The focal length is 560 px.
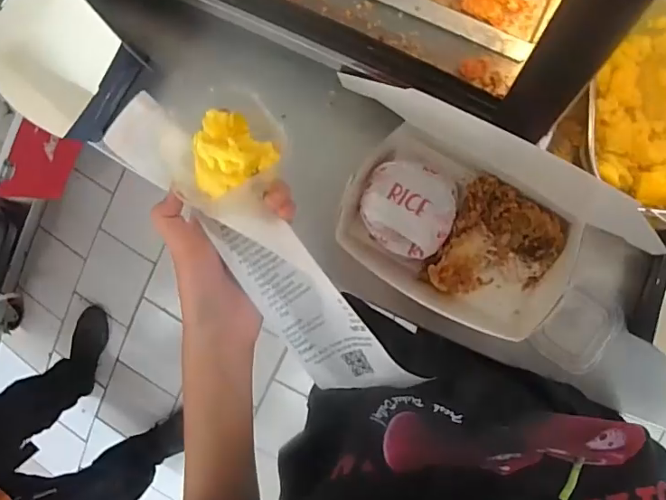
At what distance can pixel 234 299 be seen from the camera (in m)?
0.353

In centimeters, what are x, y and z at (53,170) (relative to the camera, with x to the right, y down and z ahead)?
(-68.5, -16.5, 122.7)

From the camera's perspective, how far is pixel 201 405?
1.187ft

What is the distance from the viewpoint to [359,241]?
1.611ft

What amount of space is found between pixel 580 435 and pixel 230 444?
0.233 metres

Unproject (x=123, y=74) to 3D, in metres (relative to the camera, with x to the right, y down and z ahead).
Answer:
(-0.211, -0.163, 0.503)

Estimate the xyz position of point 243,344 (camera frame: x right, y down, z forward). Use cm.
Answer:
(-6.0, 6.3, 36.5)

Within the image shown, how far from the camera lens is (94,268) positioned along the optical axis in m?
1.457

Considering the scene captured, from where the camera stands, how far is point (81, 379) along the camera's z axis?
144.4 cm

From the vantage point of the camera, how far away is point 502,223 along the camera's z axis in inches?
19.09

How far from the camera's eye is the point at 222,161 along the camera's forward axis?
33.7 cm

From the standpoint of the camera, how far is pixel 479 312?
489mm

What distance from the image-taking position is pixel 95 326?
1.498m
